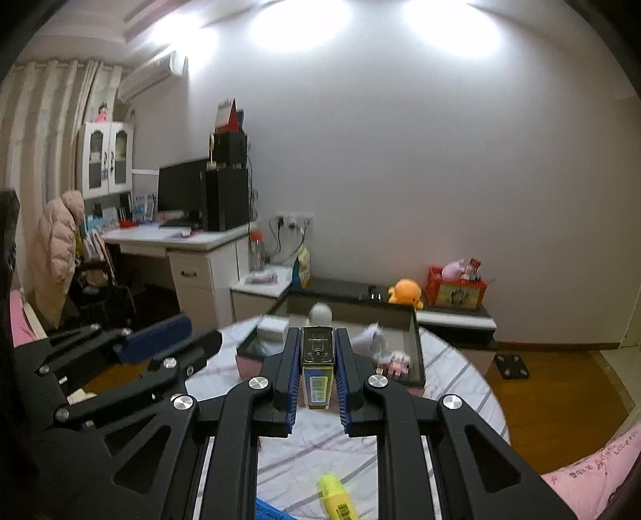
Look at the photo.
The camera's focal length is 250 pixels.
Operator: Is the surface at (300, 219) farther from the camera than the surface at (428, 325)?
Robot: Yep.
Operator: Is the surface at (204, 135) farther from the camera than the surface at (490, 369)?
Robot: Yep.
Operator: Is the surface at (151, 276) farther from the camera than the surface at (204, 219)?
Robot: Yep.
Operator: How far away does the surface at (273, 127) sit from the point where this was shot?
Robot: 4.4 ft.
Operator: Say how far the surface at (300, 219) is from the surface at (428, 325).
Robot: 3.1 ft.
